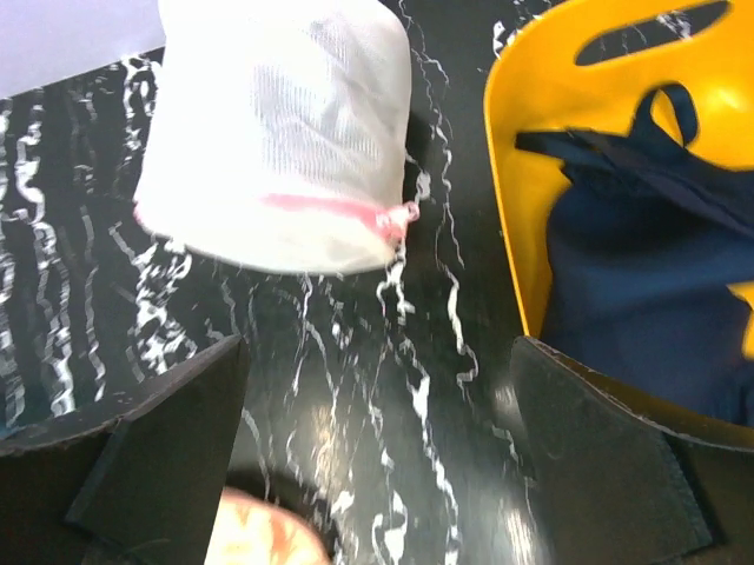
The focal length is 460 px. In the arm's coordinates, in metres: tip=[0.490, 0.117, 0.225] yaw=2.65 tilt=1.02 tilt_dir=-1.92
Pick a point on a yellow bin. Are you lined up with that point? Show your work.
Yellow bin: at (537, 88)
Where the gripper would land if lowered vertically: (444, 348)
Offset right in the picture ≈ 0.070 m
Offset up in the picture ≈ 0.158 m
Picture right, in the arm's axes = (cos(yaw), sin(yaw)) = (cos(2.65), sin(2.65)) = (-0.882, 0.472)
Picture up, in the arm's axes = (-sin(yaw), cos(yaw)) = (-0.472, -0.882)
Move = offset right × picture right + offset up × picture up = 0.070 × (-0.882, 0.472) + 0.158 × (-0.472, -0.882) = (-0.136, -0.106) m
New position = tip + move = (0.490, 0.117) + (-0.136, -0.106) = (0.354, 0.011) m
Distance to move = √((-0.136)² + (-0.106)²) = 0.172 m
Lined up (within 0.02 m)? 0.172 ≥ 0.02, so no
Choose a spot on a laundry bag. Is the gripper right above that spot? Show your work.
Laundry bag: at (276, 153)
Where the gripper would land if lowered vertically: (444, 348)
Offset right in the picture ≈ -0.064 m
Offset up in the picture ≈ 0.097 m
Picture right, in the arm's axes = (cos(yaw), sin(yaw)) = (cos(2.65), sin(2.65)) = (-0.882, 0.472)
Picture up, in the arm's axes = (-sin(yaw), cos(yaw)) = (-0.472, -0.882)
Move = offset right × picture right + offset up × picture up = -0.064 × (-0.882, 0.472) + 0.097 × (-0.472, -0.882) = (0.011, -0.116) m
New position = tip + move = (0.490, 0.117) + (0.011, -0.116) = (0.501, 0.001) m
Distance to move = √(0.011² + (-0.116)²) = 0.117 m
Lined up (within 0.02 m)? 0.117 ≥ 0.02, so no
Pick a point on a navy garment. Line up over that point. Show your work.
Navy garment: at (650, 228)
Where the gripper would land if lowered vertically: (444, 348)
Offset right in the picture ≈ 0.132 m
Offset up in the picture ≈ 0.071 m
Picture right, in the arm's axes = (cos(yaw), sin(yaw)) = (cos(2.65), sin(2.65)) = (-0.882, 0.472)
Picture up, in the arm's axes = (-sin(yaw), cos(yaw)) = (-0.472, -0.882)
Move = offset right × picture right + offset up × picture up = 0.132 × (-0.882, 0.472) + 0.071 × (-0.472, -0.882) = (-0.150, 0.000) m
New position = tip + move = (0.490, 0.117) + (-0.150, 0.000) = (0.340, 0.117) m
Distance to move = √((-0.150)² + 0.000²) = 0.150 m
Lined up before the move (within 0.02 m)? 0.150 ≥ 0.02, so no
